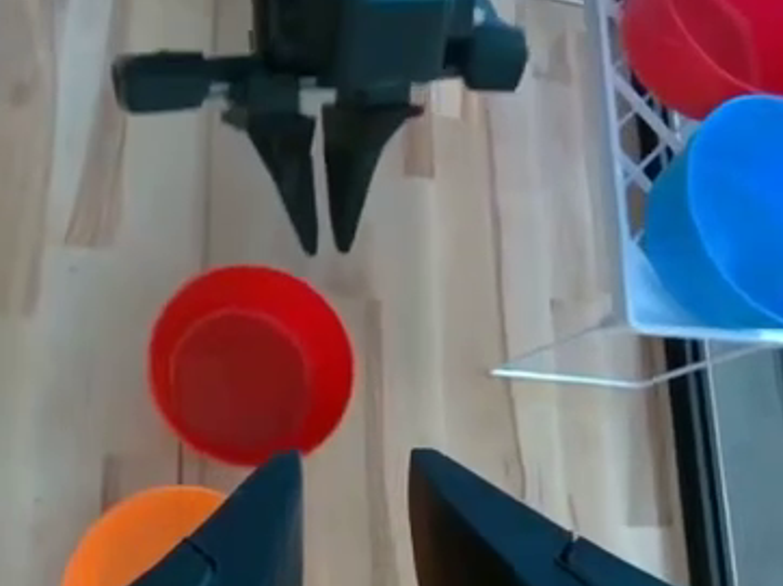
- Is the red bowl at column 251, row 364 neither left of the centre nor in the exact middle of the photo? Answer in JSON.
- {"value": "no"}
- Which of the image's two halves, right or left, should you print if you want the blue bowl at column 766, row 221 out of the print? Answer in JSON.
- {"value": "left"}
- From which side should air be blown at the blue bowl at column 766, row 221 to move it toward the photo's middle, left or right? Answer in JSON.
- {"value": "right"}
